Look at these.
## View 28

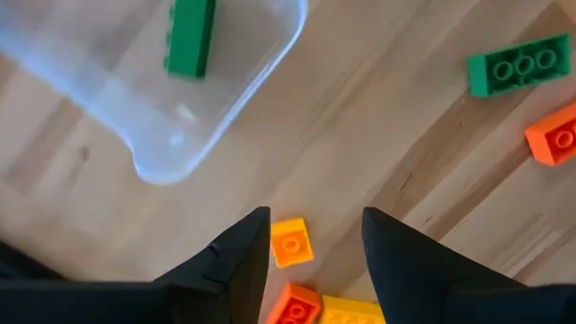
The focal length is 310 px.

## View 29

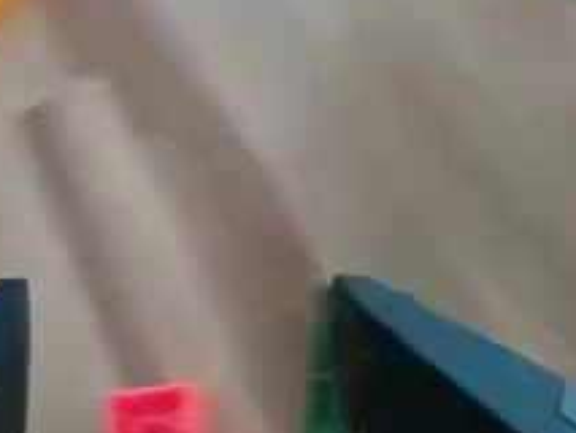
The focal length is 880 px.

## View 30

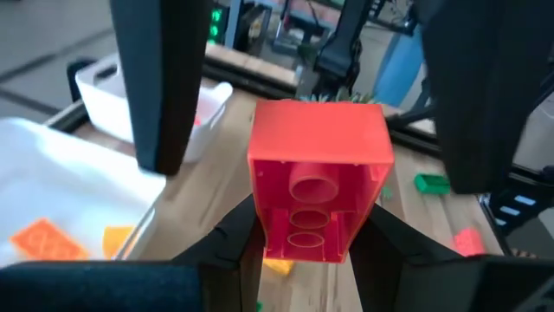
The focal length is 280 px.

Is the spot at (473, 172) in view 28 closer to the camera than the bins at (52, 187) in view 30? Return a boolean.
true
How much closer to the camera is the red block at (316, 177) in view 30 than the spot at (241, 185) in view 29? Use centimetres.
29.4
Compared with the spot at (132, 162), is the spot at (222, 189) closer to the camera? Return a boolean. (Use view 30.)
false
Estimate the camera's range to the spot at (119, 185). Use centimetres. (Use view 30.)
33.9
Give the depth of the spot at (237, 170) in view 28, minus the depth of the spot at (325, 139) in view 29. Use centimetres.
-9.7
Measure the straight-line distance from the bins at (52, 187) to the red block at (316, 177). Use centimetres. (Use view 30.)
39.8
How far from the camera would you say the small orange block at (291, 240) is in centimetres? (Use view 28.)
26.3
